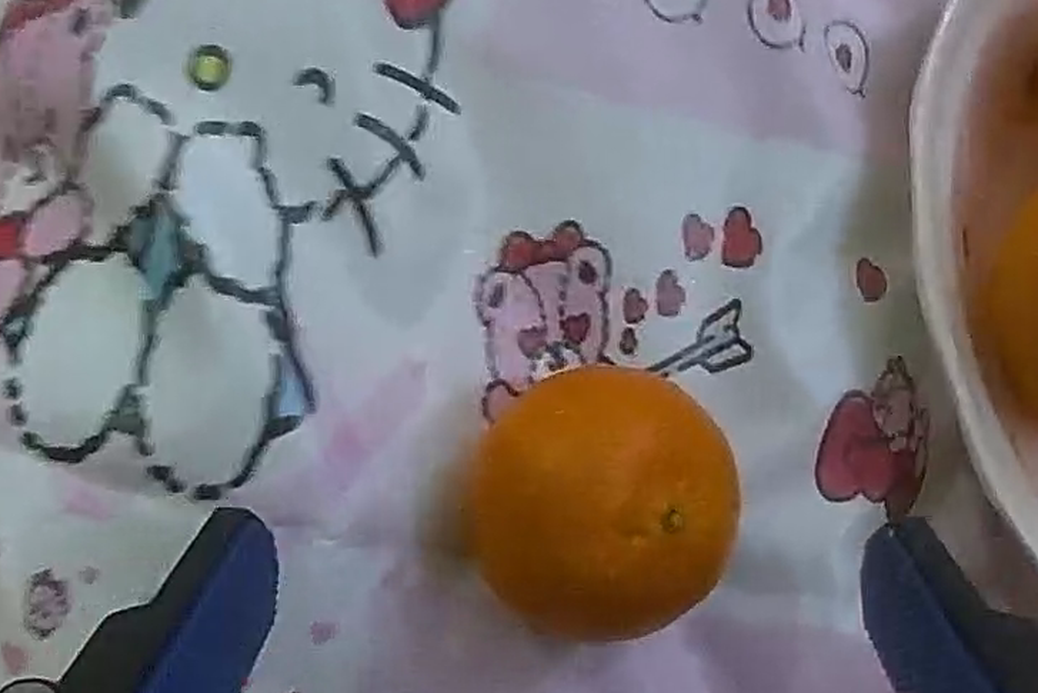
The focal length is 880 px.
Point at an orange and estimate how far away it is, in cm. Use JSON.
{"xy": [604, 499], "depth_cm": 12.6}
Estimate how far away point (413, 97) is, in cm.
15.2
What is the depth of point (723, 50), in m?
0.168
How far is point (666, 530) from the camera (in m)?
0.129
